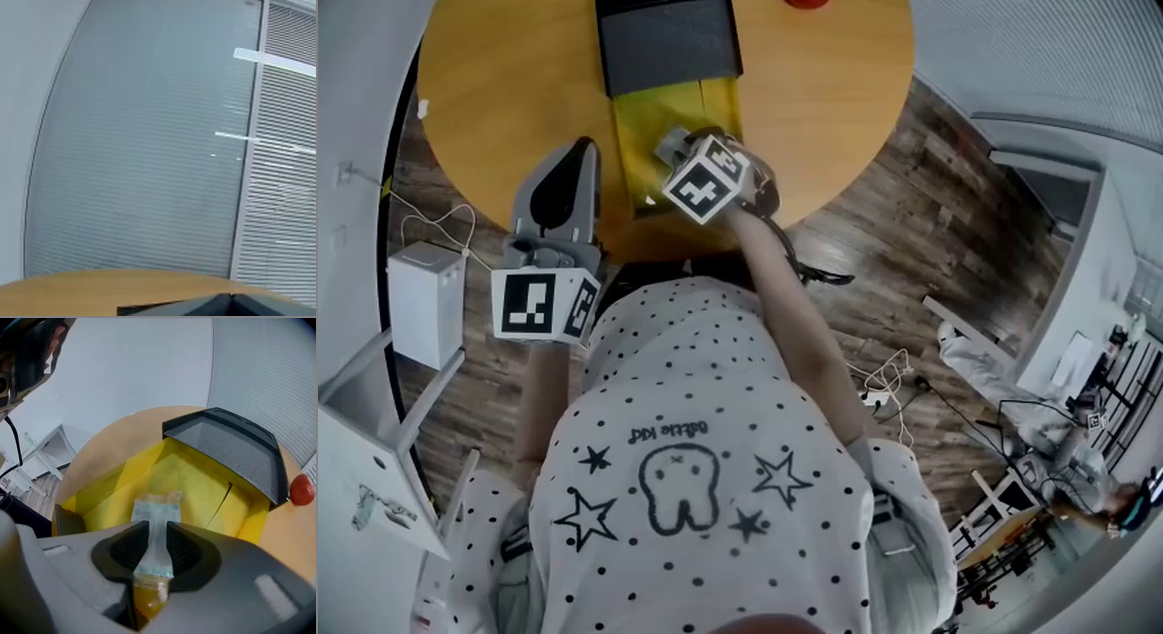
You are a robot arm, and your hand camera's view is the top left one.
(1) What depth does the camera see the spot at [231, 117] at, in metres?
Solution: ~0.974 m.
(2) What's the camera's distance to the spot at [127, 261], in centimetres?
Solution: ~93.6 cm.
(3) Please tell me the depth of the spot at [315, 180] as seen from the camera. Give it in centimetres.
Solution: ~81.6 cm.
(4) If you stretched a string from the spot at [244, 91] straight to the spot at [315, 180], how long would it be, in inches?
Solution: ~22.8 in.
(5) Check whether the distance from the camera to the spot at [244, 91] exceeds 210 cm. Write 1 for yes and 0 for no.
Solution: 0
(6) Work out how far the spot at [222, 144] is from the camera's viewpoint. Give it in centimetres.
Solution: ~95.5 cm.
